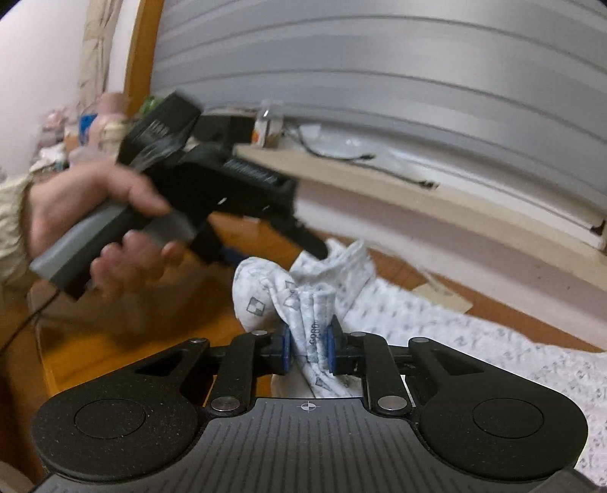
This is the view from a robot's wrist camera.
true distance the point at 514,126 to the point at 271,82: 50cm
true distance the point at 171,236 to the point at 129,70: 111cm
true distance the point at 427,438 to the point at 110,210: 22cm
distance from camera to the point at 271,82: 55cm
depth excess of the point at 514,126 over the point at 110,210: 14cm
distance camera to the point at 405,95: 41cm
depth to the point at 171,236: 20cm
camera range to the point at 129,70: 79cm
